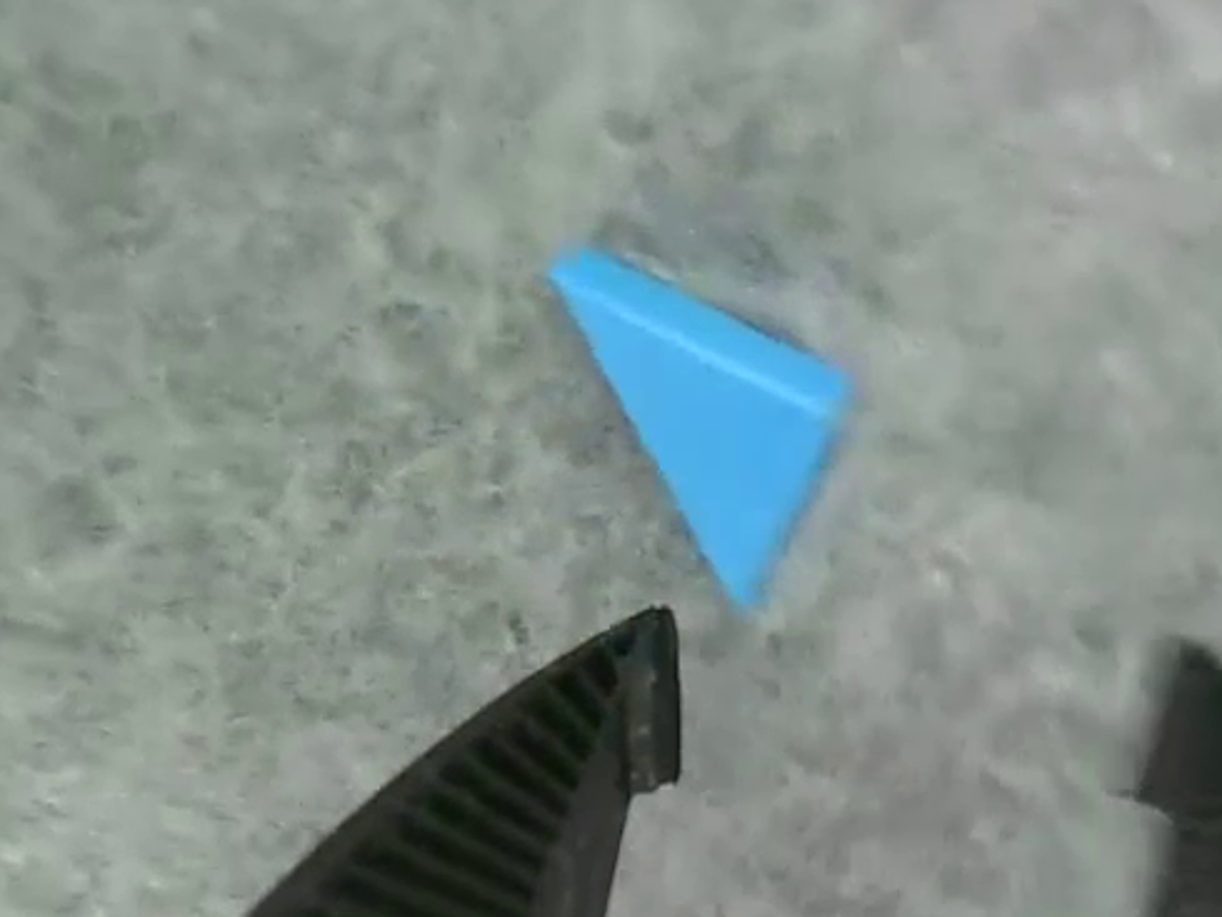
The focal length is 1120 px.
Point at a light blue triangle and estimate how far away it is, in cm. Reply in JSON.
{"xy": [715, 416], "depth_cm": 12.9}
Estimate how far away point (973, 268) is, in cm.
12.9
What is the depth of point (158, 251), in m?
0.128
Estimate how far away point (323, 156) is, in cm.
12.4
